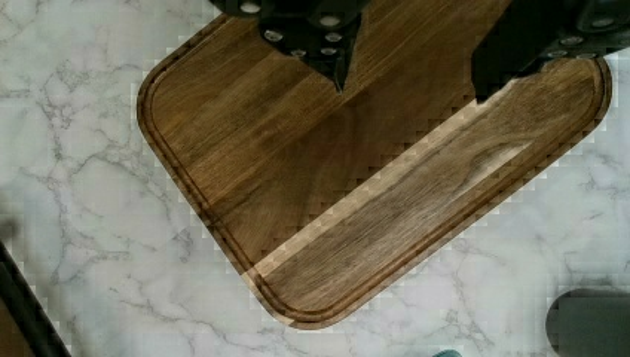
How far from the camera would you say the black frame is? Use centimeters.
39 cm
